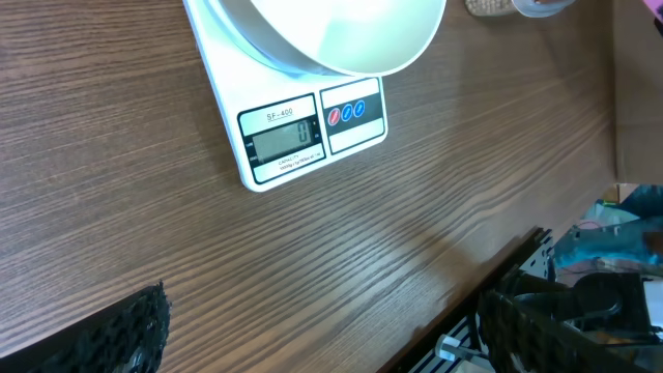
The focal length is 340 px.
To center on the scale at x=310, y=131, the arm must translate left.
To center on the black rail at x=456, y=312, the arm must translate right.
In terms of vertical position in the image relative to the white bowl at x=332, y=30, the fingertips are further down.
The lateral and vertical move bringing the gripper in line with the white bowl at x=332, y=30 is 0.000 meters to the right and 0.067 meters up.
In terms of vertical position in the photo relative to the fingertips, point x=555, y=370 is further down.
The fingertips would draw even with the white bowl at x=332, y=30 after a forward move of 0.228 meters.
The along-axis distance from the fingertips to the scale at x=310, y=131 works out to 0.193 meters.
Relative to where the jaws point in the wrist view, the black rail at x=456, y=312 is 0.266 meters down.
